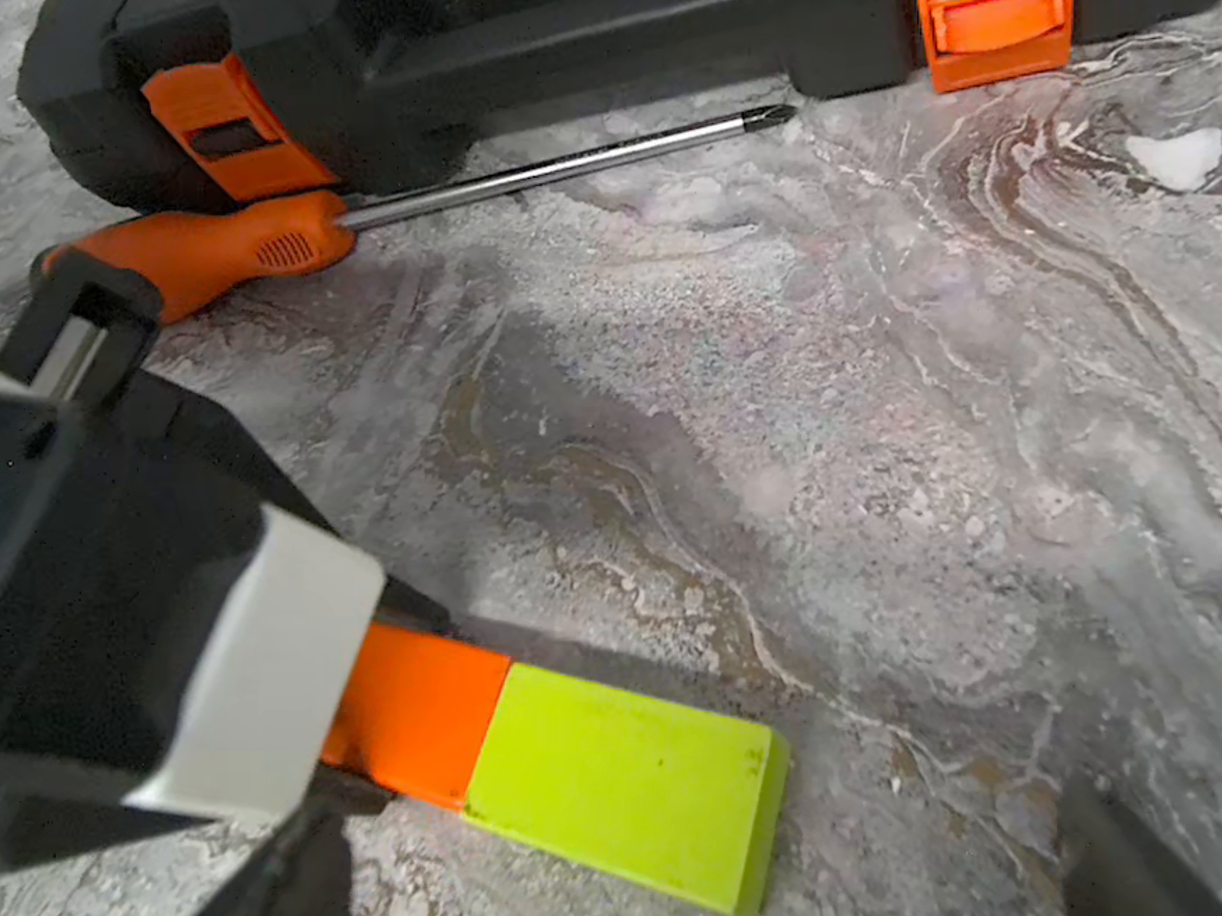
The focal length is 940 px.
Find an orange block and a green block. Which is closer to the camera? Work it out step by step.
Orange block: pixel (424, 690), depth: about 19.8 cm
Green block: pixel (629, 782), depth: about 17.7 cm
Depths: 17.7 < 19.8
Answer: green block
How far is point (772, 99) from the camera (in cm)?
28.9
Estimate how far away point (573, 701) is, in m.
0.187
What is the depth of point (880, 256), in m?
0.244
